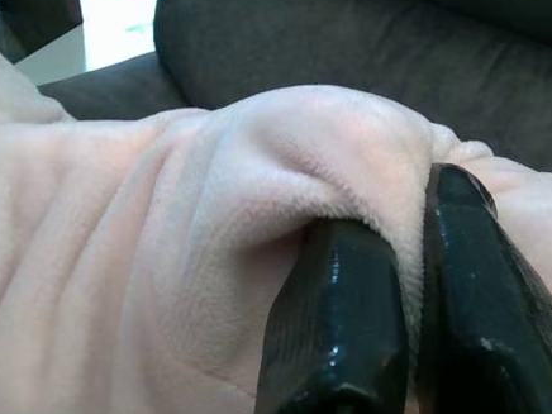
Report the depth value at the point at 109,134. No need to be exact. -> The depth is 13 cm.
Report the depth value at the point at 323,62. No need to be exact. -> The depth is 54 cm.
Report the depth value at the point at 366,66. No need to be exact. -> The depth is 52 cm.
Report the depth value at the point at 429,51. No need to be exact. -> The depth is 49 cm.
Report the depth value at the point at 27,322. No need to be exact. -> The depth is 10 cm.
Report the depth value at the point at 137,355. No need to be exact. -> The depth is 9 cm.
